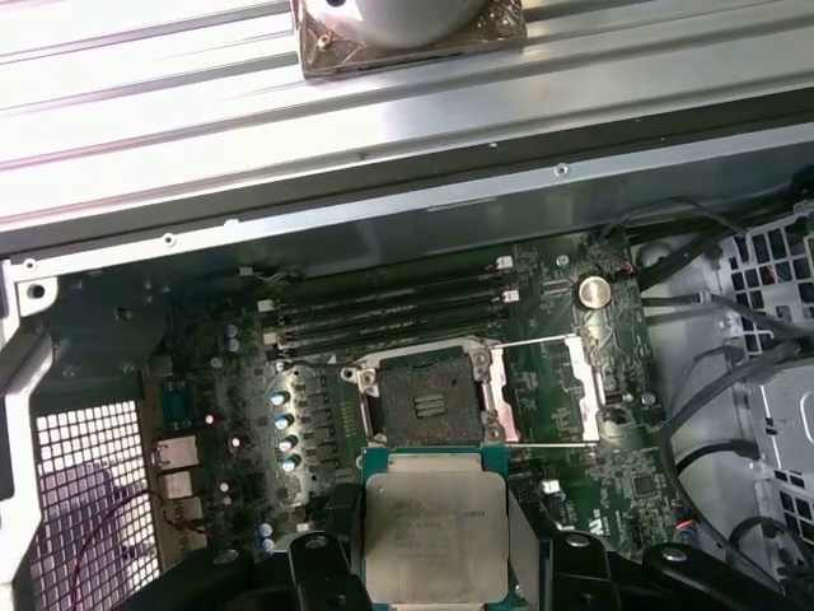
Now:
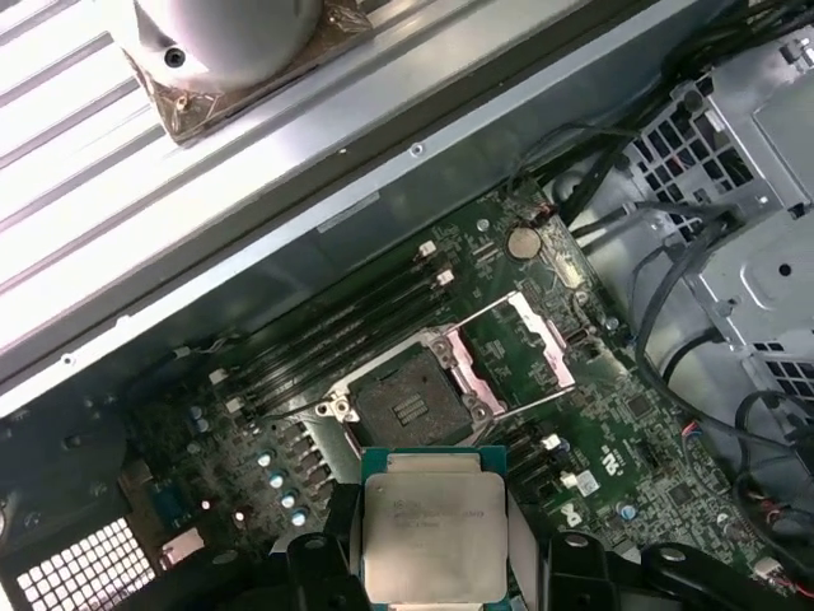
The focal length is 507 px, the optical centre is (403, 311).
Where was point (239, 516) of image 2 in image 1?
[235, 442]
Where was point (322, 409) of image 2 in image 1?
[348, 373]
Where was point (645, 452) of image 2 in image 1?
[633, 530]
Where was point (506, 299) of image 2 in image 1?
[563, 339]
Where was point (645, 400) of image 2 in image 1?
[651, 482]
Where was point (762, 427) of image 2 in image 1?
[753, 550]
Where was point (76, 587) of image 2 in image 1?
[80, 448]
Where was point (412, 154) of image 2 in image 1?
[556, 173]
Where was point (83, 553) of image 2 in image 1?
[94, 419]
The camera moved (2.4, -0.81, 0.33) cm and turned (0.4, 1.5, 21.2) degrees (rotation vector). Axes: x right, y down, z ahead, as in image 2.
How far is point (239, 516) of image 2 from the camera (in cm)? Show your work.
In image 1: (235, 442)
Lens distortion: small
Corrected for the turn = (235, 442) rotated by (-0.4, -1.5, -21.2) degrees = (280, 502)
Disparity in x = 280 − 239 = 41 px
Pixels from centre = 280 − 403 = -123 px
Depth = (focal length × move right − pixels from centre × move ahead) / disparity = (507 × 2.4 − (-123) × 0.33) / 41 = (1216.8 − (-40.59)) / 41 = 1257.39 / 41 = 30.7 cm
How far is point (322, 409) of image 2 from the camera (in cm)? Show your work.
In image 1: (348, 373)
Lens distortion: small
Corrected for the turn = (348, 373) rotated by (-0.4, -1.5, -21.2) degrees = (362, 395)
Disparity in x = 362 − 322 = 40 px
Pixels from centre = 362 − 403 = -41 px
Depth = (focal length × move right − pixels from centre × move ahead) / disparity = (507 × 2.4 − (-41) × 0.33) / 40 = (1216.8 − (-13.53)) / 40 = 1230.33 / 40 = 30.8 cm
